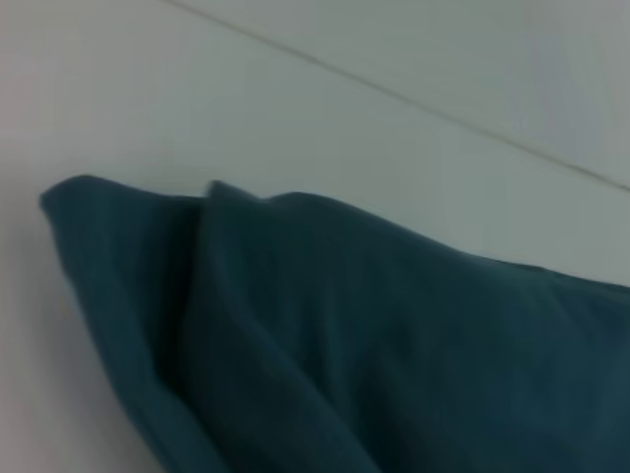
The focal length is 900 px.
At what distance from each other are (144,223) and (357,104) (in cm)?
12.2

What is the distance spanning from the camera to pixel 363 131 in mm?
325

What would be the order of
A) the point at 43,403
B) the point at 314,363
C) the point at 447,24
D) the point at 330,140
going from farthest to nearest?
the point at 447,24 > the point at 330,140 > the point at 314,363 > the point at 43,403

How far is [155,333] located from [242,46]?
0.412 feet

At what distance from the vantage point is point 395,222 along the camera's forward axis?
30.7 centimetres

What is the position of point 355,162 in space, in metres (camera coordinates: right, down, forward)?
(0.014, -0.026, 0.312)

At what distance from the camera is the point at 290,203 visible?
10.16 inches

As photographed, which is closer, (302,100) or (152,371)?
(152,371)

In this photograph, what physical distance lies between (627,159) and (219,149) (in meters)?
0.234

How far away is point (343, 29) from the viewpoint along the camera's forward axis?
355 mm

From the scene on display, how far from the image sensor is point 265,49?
31.9 cm

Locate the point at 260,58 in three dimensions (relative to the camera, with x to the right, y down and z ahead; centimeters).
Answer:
(-1.9, -6.2, 31.4)

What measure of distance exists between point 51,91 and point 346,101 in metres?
0.115

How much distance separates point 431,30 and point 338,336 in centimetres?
19.1

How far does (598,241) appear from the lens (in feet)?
1.227

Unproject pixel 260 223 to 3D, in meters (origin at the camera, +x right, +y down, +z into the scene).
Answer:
(-0.015, -0.003, 0.248)

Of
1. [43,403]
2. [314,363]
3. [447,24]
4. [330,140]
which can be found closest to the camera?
[43,403]

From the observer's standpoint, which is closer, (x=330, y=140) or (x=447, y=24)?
(x=330, y=140)

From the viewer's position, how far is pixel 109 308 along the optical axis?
217 millimetres

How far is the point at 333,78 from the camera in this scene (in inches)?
13.09

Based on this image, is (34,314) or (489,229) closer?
(34,314)

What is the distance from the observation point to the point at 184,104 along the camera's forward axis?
280mm

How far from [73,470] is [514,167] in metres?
0.231
